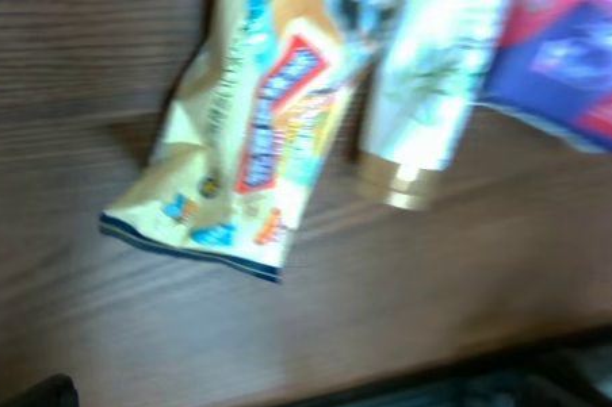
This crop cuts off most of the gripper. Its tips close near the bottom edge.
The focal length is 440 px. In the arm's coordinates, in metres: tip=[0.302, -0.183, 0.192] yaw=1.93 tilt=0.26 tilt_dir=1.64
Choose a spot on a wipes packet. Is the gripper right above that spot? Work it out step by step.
Wipes packet: at (211, 207)
Spot straight below the gripper: (212, 157)
Offset right in the image ≈ -0.002 m
Offset up in the image ≈ -0.029 m
Image right, in the arm's axes = (cos(yaw), sin(yaw)) = (cos(1.93), sin(1.93)) = (-0.352, 0.936)
Image up, in the arm's axes = (-sin(yaw), cos(yaw)) = (-0.936, -0.352)
Move = offset right · image right + offset up · image up = -0.002 · (-0.352, 0.936) + (-0.029) · (-0.936, -0.352) = (0.028, 0.008) m
New position = tip + move = (0.302, -0.183) + (0.028, 0.008) = (0.330, -0.175) m
Distance to move = √(0.028² + 0.008²) = 0.029 m
Lined up (within 0.02 m)? 0.029 ≥ 0.02, so no
